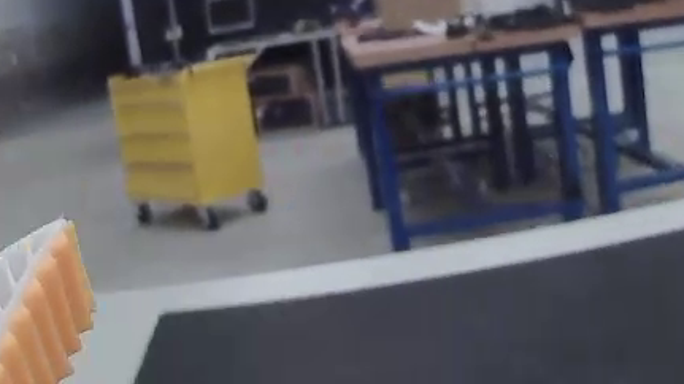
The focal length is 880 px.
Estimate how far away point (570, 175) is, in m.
3.55
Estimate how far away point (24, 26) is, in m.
9.12
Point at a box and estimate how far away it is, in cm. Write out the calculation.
Position in the image: (429, 2)
Edges: (376, 10), (466, 0)
Span in the image = √((466 - 376)² + (10 - 0)²) = 91 px
True span ≈ 42.1 cm
Distance from the camera = focal length · true span / span in the image = 880 · 42.1 / 91 = 407.1 cm
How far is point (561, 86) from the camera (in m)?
3.25
